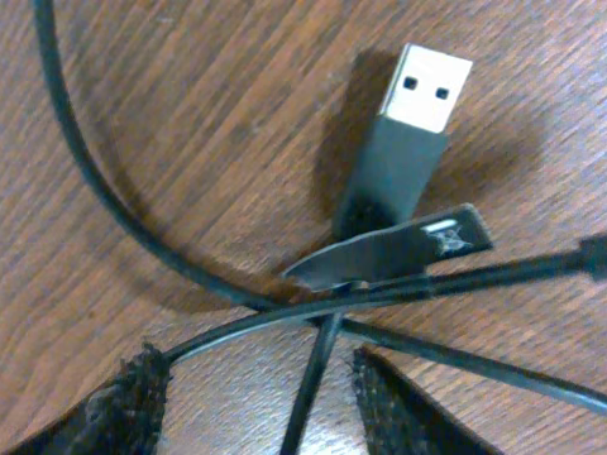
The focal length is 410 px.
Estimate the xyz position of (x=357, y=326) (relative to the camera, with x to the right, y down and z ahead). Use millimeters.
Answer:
(12, 23, 96)

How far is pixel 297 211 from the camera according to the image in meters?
0.093

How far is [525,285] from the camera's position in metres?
0.088

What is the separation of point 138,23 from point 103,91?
0.059 feet

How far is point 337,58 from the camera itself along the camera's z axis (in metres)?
0.083

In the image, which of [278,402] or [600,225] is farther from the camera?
[278,402]

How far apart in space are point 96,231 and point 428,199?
0.083 m

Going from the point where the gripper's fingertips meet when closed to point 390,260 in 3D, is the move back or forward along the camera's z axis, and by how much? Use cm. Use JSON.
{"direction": "back", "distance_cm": 1.9}

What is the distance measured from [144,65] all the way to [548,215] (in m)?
0.091

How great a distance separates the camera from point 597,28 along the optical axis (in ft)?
0.245

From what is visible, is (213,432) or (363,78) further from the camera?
(213,432)

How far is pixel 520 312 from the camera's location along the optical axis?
0.090m

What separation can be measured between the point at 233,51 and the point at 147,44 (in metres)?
0.021

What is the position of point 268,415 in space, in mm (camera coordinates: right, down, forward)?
(-9, 50, 109)

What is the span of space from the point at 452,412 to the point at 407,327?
2.4 cm

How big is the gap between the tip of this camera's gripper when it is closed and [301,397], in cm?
1.2

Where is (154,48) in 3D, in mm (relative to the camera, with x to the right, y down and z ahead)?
(-34, -40, 90)

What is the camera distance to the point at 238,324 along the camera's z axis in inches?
3.97

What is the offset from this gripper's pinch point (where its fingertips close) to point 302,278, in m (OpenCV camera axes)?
(0.008, -0.022, 0.000)

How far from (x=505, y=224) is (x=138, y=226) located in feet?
0.272

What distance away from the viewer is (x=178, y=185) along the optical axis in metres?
0.097

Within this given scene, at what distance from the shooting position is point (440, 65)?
7.3cm

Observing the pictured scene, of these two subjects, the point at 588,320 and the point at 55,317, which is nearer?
the point at 588,320

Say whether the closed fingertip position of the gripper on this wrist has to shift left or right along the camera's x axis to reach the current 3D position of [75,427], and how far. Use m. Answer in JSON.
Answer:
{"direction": "left", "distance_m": 0.026}

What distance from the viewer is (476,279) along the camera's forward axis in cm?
7.6
